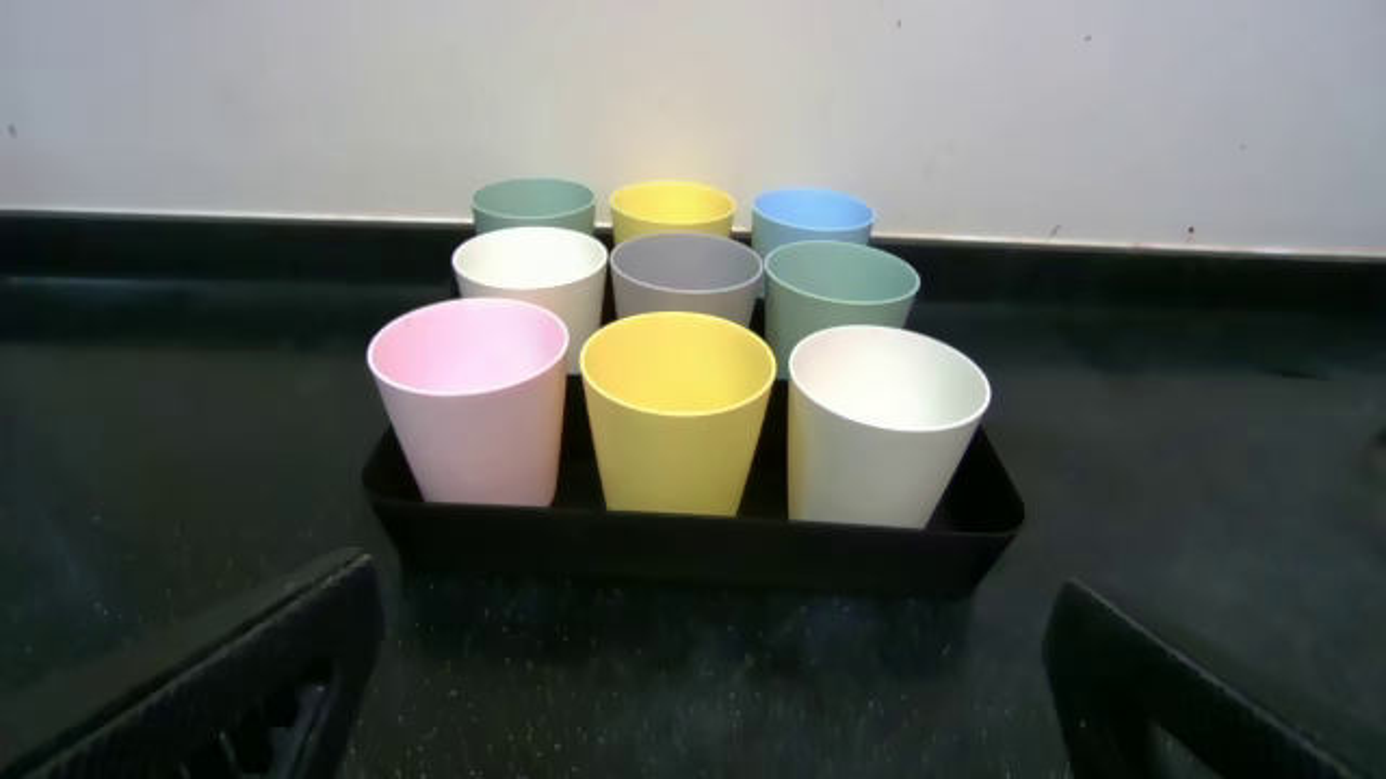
[request] Sweeping the gripper from the image's left edge toward its right edge, which object does it meet first, the yellow cup @ (676, 366) or the white cup @ (888, 388)? Return JSON.
[reply] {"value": "the yellow cup"}
[request] For a person facing the camera, which one is on their left, the white cup @ (888, 388) or the yellow cup @ (676, 366)? Return JSON.
[reply] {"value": "the white cup"}
